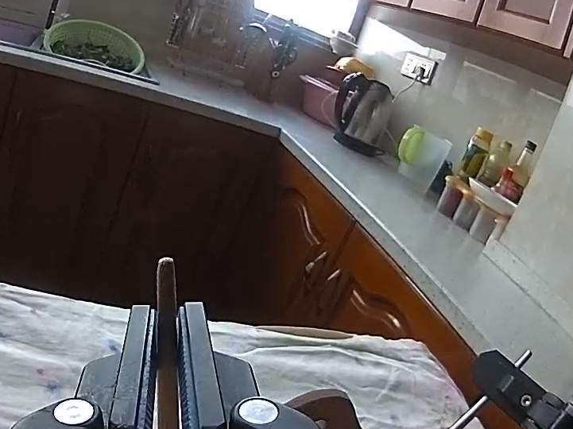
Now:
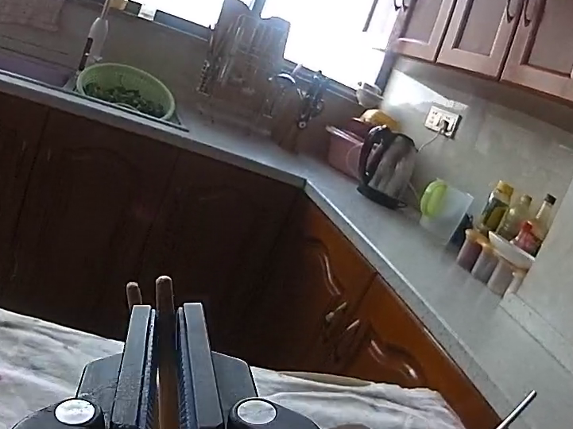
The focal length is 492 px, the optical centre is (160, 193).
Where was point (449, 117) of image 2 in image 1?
[425, 64]
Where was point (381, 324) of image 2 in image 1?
[362, 274]
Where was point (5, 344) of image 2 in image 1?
out of view
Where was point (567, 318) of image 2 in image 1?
[552, 266]
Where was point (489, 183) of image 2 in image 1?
[468, 130]
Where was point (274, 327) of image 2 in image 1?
[255, 280]
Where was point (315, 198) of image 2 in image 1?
[291, 147]
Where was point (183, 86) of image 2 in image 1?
[152, 39]
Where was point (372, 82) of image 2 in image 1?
[346, 30]
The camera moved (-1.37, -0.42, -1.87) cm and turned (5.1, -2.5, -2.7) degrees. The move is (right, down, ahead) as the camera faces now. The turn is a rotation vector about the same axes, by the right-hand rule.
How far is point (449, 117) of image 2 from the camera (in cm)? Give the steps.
Same point in image 1: (425, 64)
Lens distortion: too large to triangulate
Depth ≈ 151.4 cm
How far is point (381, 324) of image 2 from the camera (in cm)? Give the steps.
Same point in image 1: (362, 274)
Lens distortion: too large to triangulate
Depth ≈ 84.1 cm
